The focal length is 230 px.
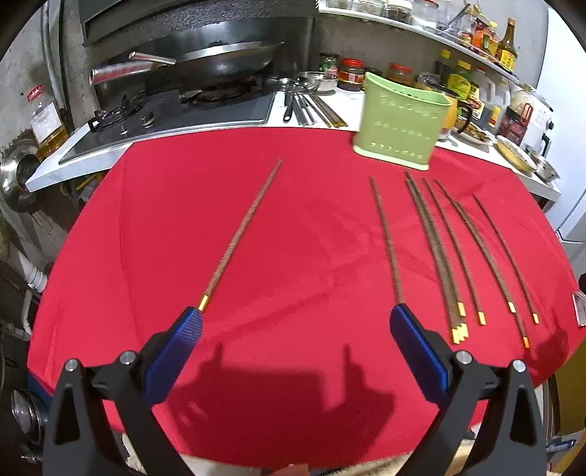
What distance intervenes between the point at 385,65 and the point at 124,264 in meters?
0.914

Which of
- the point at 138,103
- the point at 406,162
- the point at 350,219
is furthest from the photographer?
the point at 138,103

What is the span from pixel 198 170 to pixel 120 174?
0.176 metres

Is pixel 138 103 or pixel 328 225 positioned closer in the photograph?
pixel 328 225

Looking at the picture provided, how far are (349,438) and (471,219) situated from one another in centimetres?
33.5

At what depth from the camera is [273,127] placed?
0.412m

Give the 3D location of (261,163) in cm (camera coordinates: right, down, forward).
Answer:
(-4.7, -11.2, 33.5)

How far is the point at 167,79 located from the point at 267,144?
67.3 cm

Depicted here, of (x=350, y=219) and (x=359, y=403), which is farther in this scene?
(x=350, y=219)

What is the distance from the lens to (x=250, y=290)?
21.1 centimetres

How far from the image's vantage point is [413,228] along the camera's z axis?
0.263 m

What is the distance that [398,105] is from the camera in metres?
0.277

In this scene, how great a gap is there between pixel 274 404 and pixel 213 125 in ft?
1.579

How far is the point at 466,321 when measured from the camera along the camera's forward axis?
7.30 inches

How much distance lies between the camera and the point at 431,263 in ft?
0.762

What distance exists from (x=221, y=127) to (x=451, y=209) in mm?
443

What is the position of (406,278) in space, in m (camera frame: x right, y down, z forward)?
(0.118, 0.042, 0.220)

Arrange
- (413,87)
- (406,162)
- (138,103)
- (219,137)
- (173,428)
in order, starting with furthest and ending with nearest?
(413,87) > (138,103) > (219,137) > (406,162) > (173,428)

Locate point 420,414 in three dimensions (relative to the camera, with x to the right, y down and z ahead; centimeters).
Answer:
(11.0, 15.1, 13.4)

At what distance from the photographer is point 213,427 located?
13.0cm

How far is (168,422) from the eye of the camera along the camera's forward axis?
0.414 feet

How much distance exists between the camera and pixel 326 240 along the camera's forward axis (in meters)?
0.249

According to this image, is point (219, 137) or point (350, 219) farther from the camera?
point (219, 137)
